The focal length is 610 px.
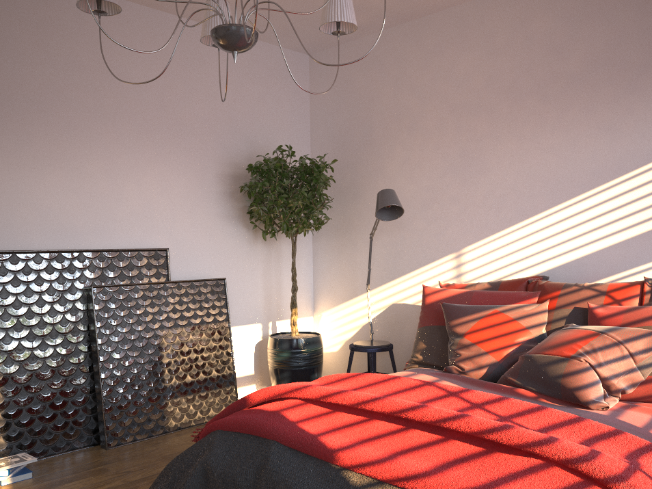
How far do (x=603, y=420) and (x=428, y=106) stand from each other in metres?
2.78

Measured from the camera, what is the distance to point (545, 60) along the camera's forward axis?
3890 mm

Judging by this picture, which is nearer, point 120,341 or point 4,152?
point 4,152

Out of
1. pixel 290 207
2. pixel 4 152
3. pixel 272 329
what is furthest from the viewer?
pixel 272 329

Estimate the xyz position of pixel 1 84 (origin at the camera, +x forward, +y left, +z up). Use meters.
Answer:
(3.62, 1.89, 0.93)

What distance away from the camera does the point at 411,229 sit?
4.63 metres

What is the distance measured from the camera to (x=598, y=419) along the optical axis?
2.36 m

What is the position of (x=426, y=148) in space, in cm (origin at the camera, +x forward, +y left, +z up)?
(453, -75, 71)

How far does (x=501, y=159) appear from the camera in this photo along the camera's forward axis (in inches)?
162

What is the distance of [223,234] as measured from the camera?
4710 mm

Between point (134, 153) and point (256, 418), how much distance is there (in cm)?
240

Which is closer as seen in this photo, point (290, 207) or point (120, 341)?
point (120, 341)

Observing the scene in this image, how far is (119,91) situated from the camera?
414 cm

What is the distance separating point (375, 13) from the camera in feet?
14.7

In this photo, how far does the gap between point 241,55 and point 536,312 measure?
9.95ft

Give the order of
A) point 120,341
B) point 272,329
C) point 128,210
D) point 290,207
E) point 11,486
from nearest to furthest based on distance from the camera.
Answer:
point 11,486 → point 120,341 → point 128,210 → point 290,207 → point 272,329

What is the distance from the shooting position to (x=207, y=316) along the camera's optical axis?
4.36 metres

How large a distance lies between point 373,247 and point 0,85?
2.79 m

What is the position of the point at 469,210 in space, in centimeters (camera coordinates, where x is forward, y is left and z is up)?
(428, -101, 24)

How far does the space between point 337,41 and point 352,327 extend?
237 centimetres

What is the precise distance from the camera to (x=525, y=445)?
1.86 m

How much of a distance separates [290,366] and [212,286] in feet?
2.73

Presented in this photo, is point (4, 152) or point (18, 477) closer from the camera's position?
point (18, 477)
